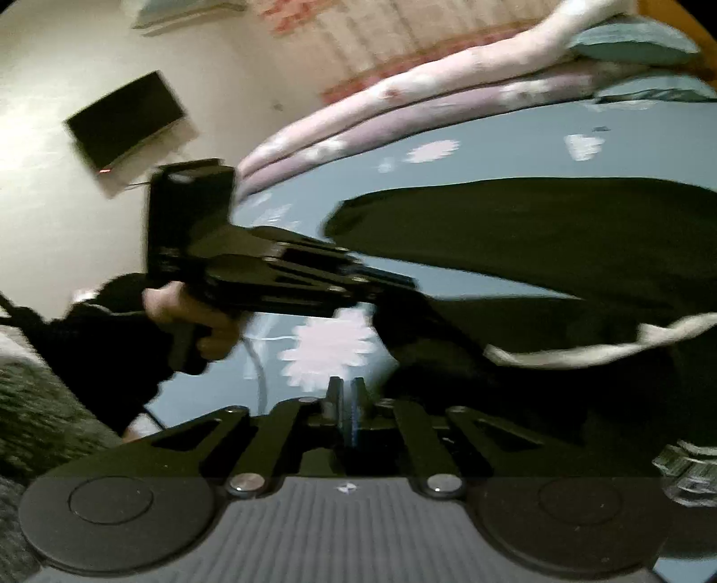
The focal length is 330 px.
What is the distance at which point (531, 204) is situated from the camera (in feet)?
1.338

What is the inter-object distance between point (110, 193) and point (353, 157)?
4.393ft

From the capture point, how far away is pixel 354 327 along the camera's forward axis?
0.427 m

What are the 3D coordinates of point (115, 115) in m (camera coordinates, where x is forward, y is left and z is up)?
(1.261, 1.295, 1.068)

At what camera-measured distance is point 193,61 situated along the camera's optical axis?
1647mm

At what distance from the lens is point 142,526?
39 mm

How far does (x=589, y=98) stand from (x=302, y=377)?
37.35 inches

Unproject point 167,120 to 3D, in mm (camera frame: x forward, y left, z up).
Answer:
(1512, 1078, 1113)

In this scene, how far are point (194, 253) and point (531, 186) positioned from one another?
1.531ft

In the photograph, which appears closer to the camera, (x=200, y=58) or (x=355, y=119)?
(x=355, y=119)

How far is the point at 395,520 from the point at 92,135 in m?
2.004

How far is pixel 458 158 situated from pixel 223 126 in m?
1.867

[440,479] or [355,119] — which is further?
[355,119]

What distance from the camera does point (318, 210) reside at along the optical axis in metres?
0.804

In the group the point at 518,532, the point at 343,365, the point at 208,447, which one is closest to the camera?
the point at 518,532

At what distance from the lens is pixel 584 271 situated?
29.4 centimetres

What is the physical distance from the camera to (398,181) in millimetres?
707

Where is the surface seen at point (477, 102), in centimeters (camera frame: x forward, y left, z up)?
(73.5, -33.8, 56.5)

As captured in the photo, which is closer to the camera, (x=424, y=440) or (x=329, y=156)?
(x=424, y=440)

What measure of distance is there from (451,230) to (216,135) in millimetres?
2005

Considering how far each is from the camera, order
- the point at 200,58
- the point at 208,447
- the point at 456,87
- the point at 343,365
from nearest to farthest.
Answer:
the point at 208,447, the point at 343,365, the point at 456,87, the point at 200,58

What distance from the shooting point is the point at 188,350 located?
24.4cm

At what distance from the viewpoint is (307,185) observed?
1031 mm
